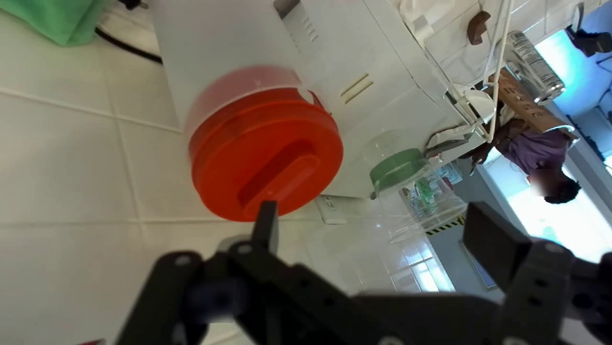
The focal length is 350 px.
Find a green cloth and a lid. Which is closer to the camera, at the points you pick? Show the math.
Green cloth: at (62, 18), depth: about 30.5 cm
Lid: at (266, 144), depth: about 23.3 cm
Depths: 23.3 < 30.5
Closer: lid
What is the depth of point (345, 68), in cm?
33.5
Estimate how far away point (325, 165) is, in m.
0.265
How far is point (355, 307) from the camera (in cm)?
8.1
